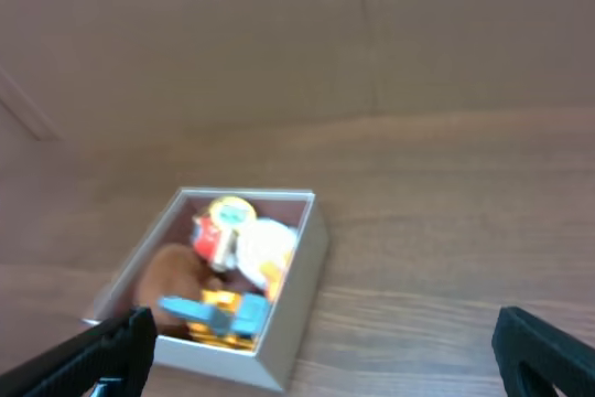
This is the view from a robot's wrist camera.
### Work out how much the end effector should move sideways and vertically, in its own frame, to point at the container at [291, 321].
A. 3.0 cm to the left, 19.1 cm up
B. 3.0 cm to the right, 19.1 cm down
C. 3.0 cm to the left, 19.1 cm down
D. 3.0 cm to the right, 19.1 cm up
C.

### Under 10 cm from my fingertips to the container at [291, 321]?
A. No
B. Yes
A.

